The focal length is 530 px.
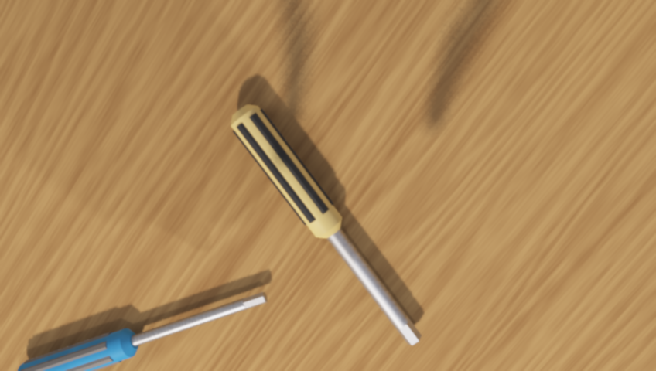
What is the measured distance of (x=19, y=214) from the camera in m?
0.246

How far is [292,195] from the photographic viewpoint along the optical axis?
0.220 metres

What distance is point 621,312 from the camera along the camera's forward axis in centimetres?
23.6

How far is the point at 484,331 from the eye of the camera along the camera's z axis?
24.2cm

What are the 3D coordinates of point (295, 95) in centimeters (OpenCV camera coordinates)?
(-1.4, -3.9, 22.7)

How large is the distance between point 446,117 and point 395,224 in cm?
5.2

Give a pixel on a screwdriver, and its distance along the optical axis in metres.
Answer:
(312, 205), 0.221 metres

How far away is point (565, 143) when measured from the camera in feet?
0.734

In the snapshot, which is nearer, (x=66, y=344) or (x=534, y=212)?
(x=534, y=212)

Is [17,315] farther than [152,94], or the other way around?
[17,315]

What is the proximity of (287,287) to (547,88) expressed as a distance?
0.142 meters

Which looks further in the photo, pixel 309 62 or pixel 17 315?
pixel 17 315

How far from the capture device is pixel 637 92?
0.715 ft

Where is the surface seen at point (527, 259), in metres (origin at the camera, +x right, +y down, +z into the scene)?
(0.088, 0.033, 0.234)

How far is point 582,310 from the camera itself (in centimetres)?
23.7

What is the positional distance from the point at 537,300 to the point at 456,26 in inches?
4.94

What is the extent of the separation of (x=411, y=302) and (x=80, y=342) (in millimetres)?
156

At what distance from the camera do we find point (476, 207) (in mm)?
231
